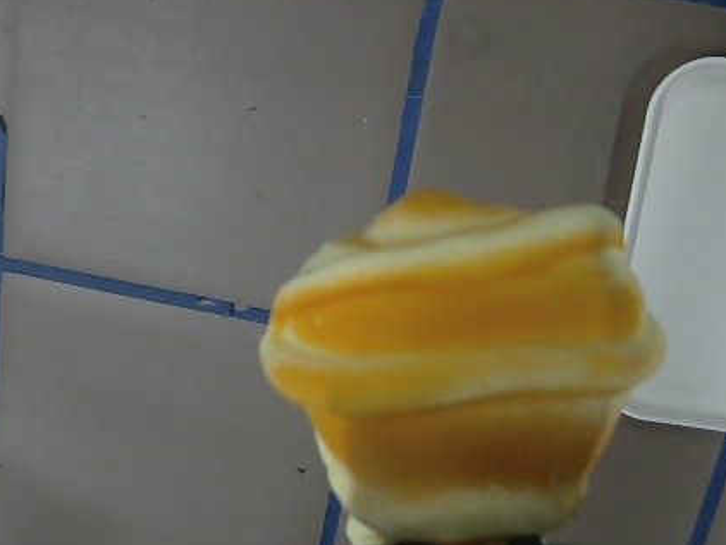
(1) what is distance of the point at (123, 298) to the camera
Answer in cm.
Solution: 52.3 cm
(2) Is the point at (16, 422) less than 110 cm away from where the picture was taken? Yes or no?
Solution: Yes
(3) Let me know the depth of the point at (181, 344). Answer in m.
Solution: 0.529 m
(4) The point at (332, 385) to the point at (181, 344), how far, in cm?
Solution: 41.5 cm
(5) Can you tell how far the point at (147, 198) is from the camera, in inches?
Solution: 19.7 in
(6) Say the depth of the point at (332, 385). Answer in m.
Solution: 0.130 m
